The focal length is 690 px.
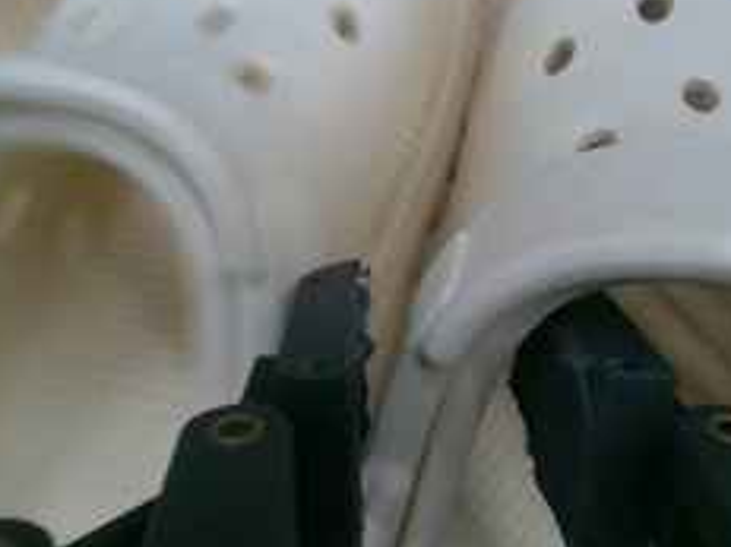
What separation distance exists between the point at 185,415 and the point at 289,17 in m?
0.105

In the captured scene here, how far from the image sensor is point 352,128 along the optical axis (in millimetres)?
141

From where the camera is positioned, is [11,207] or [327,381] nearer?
[327,381]

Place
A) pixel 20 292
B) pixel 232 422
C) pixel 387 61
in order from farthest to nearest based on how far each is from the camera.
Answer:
pixel 20 292 → pixel 387 61 → pixel 232 422

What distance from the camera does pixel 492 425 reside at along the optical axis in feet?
0.558

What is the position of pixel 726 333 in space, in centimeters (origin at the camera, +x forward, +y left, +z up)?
(16.5, -8.8, -1.5)

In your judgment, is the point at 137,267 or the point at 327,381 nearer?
the point at 327,381

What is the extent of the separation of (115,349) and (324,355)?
12.9 cm

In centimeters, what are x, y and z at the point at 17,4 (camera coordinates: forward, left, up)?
(23.9, 12.0, 9.3)

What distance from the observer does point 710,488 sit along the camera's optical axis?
0.062 m

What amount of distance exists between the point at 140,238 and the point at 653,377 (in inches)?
6.16

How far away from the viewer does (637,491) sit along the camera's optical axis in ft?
0.249

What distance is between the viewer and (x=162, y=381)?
187mm

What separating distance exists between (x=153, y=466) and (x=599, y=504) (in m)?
0.134

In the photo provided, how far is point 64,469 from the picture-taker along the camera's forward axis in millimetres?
183

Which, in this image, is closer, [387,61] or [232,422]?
[232,422]

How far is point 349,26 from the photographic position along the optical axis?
0.146 m

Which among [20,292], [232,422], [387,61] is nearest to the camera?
[232,422]

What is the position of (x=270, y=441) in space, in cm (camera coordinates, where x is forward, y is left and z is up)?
(6.9, 0.9, -1.7)

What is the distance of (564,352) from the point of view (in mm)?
80

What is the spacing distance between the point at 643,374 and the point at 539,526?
0.101 m

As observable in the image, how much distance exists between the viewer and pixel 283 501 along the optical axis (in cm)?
6.1
